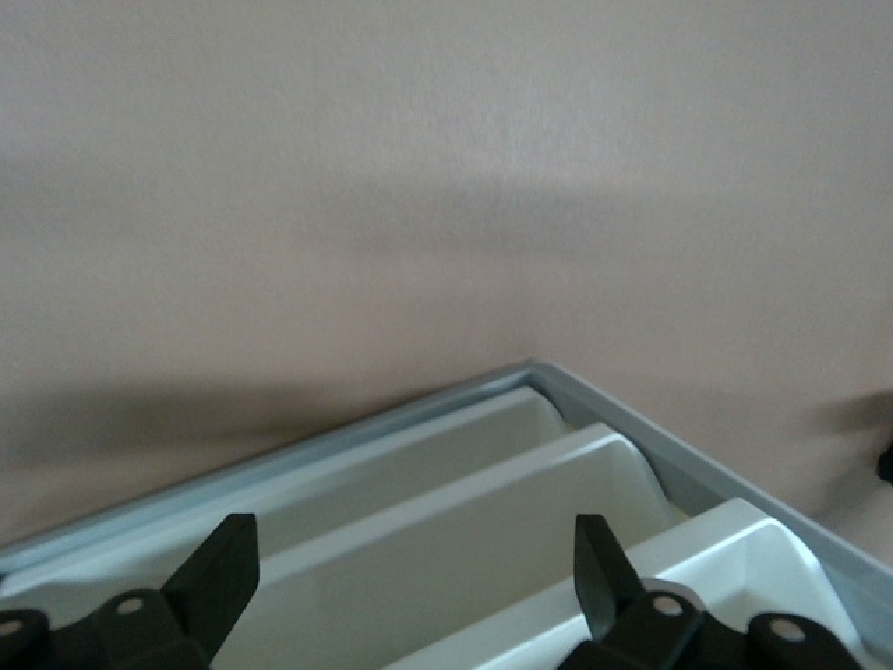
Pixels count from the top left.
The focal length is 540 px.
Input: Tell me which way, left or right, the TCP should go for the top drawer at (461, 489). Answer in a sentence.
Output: In this image, the top drawer at (461, 489) sits on the gripper's right.
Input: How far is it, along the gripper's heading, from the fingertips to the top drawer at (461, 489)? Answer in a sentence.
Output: For the fingertips to be even with the top drawer at (461, 489), the arm must advance 4 cm.
